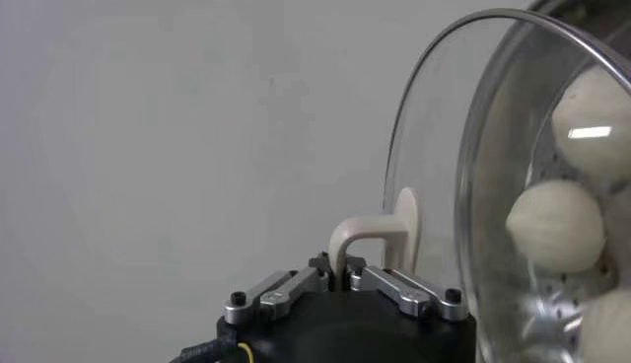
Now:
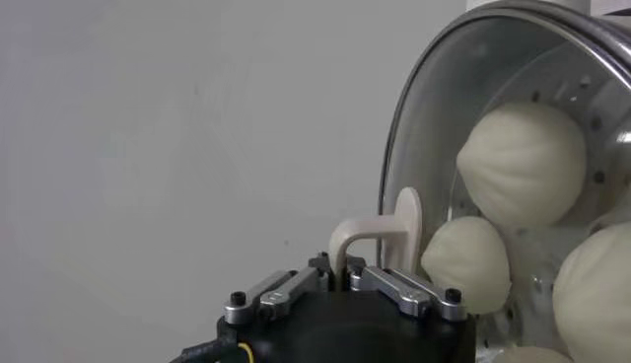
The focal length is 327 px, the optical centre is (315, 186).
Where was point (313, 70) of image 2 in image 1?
[381, 57]
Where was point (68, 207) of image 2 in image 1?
[161, 186]
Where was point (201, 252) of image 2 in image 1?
[276, 228]
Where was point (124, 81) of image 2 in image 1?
[211, 73]
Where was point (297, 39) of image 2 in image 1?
[366, 29]
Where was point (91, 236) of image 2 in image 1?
[179, 212]
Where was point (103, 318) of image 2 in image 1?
[188, 286]
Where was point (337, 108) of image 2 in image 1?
[404, 92]
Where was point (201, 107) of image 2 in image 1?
[278, 94]
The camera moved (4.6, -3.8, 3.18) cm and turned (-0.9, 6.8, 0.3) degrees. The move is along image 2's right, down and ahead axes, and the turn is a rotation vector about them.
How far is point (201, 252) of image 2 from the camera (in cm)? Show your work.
Same point in image 1: (276, 228)
Lens distortion: small
Corrected for the turn = (276, 228) rotated by (0.9, -6.8, -0.3) degrees = (236, 224)
Disparity in x = 236 - 201 = 35 px
Pixels from centre = 236 - 315 = -79 px
Depth = (focal length * move right - pixels from centre * move ahead) / disparity = (327 * 4.6 - (-79) * 3.18) / 35 = (1504.2 - (-251.22)) / 35 = 1755.42 / 35 = 50.2 cm
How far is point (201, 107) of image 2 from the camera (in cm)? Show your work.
Same point in image 1: (278, 94)
Lens distortion: small
Corrected for the turn = (278, 94) rotated by (0.9, -6.8, -0.3) degrees = (237, 87)
Disparity in x = 237 - 201 = 36 px
Pixels from centre = 237 - 315 = -78 px
Depth = (focal length * move right - pixels from centre * move ahead) / disparity = (327 * 4.6 - (-78) * 3.18) / 36 = (1504.2 - (-248.04)) / 36 = 1752.24 / 36 = 48.7 cm
